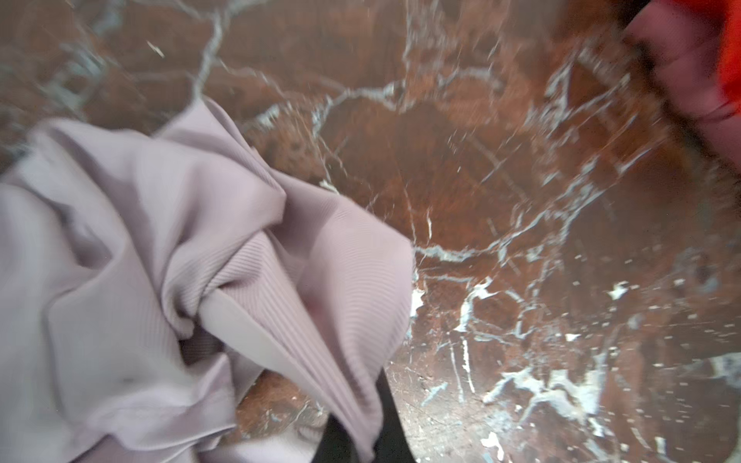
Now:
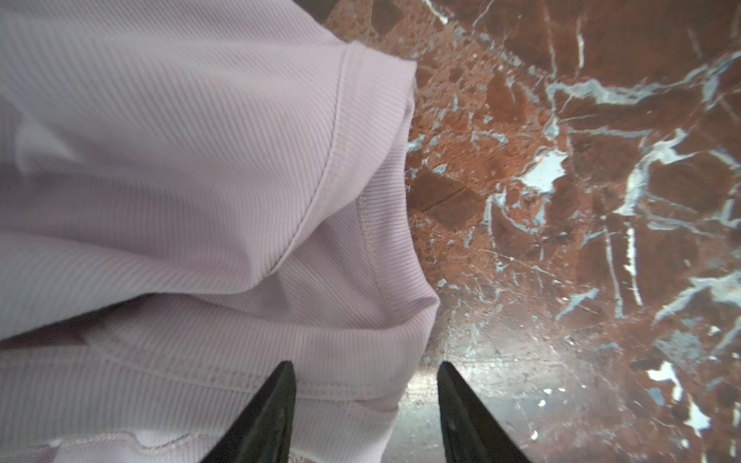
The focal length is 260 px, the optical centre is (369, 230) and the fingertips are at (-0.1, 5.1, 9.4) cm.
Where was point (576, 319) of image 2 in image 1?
[435, 404]
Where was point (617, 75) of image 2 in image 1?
[451, 243]
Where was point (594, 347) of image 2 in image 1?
[447, 425]
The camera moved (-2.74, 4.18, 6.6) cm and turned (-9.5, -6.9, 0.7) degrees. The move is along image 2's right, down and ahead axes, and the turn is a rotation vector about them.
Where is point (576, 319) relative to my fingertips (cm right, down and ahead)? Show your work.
In image 1: (435, 404)
Lens distortion: small
Without the rotation = (435, 404) rotated by (9.5, 6.9, -0.7) degrees = (464, 351)
Disparity in x = 464 - 576 = -112 px
Pixels from centre = 464 - 369 = 95 px
Depth = (focal length · move right - pixels from centre · move ahead) / disparity = (260 · (-2.74) - 95 · 6.6) / (-112) = (-712.4 - 627) / (-112) = -1339.4 / (-112) = 12.0 cm
Right of the camera ≈ 9.6 cm
Down from the camera ≈ 3.8 cm
Offset = (right, down, depth) - fingertips = (9.6, 3.8, 12.0) - (-0.1, 5.1, 9.4) = (9.7, -1.3, 2.6) cm
Is that point where the fingertips would close? no
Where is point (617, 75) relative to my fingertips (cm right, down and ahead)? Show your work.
In image 1: (451, 243)
Lens distortion: small
Without the rotation = (451, 243) rotated by (9.5, 6.9, -0.7) degrees = (488, 198)
Disparity in x = 488 - 617 = -129 px
Pixels from centre = 488 - 369 = 119 px
Depth = (focal length · move right - pixels from centre · move ahead) / disparity = (260 · (-2.74) - 119 · 6.6) / (-129) = (-712.4 - 785.4) / (-129) = -1497.8 / (-129) = 11.6 cm
Right of the camera ≈ 11.1 cm
Down from the camera ≈ -6.5 cm
Offset = (right, down, depth) - fingertips = (11.1, -6.5, 11.6) - (-0.1, 5.1, 9.4) = (11.2, -11.6, 2.2) cm
Is that point where the fingertips would close? no
